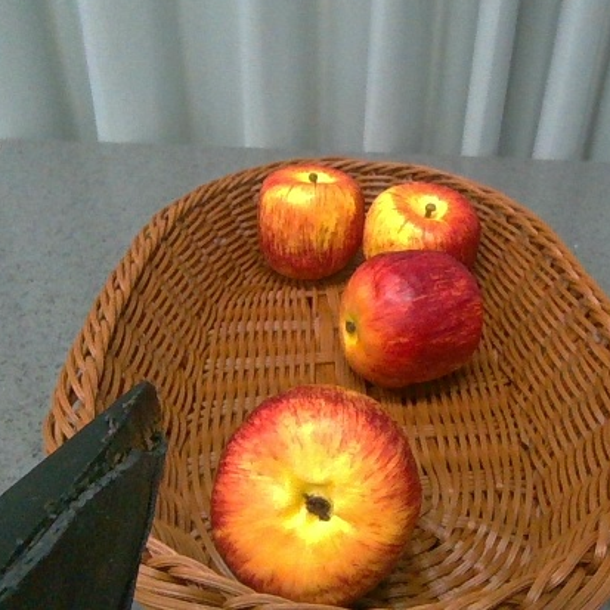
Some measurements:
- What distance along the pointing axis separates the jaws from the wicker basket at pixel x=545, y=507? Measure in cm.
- 7.9 cm
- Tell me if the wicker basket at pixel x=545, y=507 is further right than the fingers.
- yes
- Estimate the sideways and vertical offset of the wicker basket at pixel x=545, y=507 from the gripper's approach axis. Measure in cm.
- right 7.3 cm and down 13.5 cm
